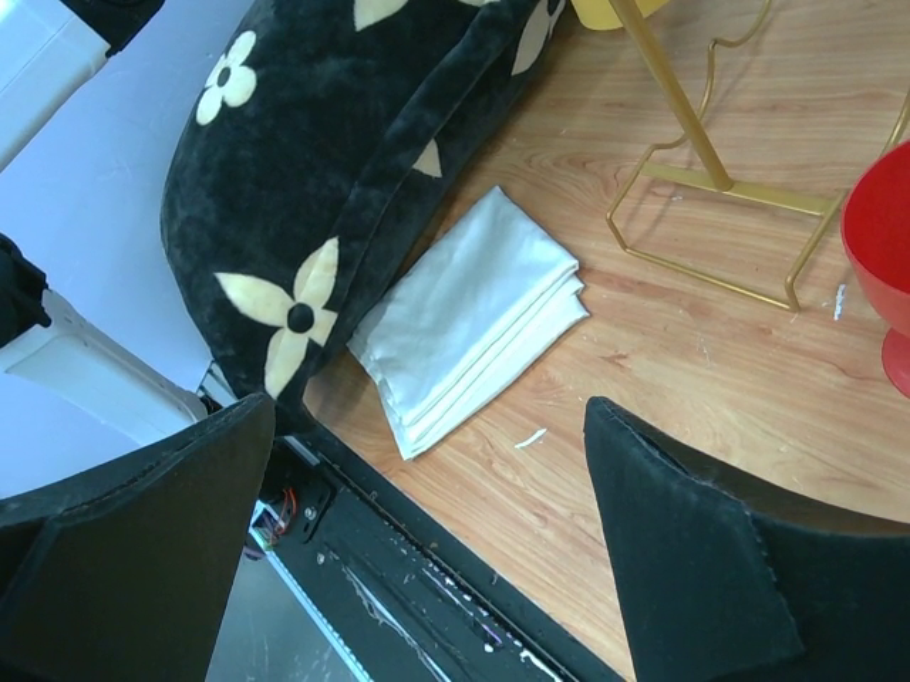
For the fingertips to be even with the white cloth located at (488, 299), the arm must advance 30.1 cm.
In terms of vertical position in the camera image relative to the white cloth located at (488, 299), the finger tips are further down.
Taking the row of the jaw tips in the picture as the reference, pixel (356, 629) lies below it.
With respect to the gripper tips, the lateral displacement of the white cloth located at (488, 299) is 4.3 cm right.
